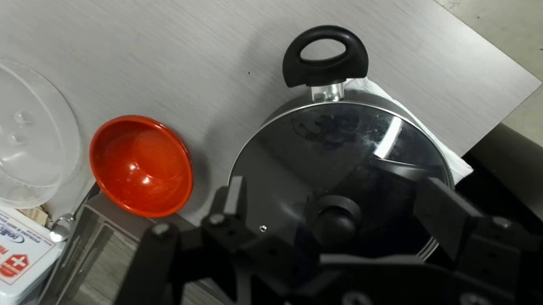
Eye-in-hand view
From where the camera stands, is the knob or the red bowl closer? knob
In the real world, how long is the loop handle (centimetres)? Digits only. 7.9
Report the point-to-point distance between the red bowl at (141, 165) and the knob at (335, 220). Use centimetres. Digits only. 34.5
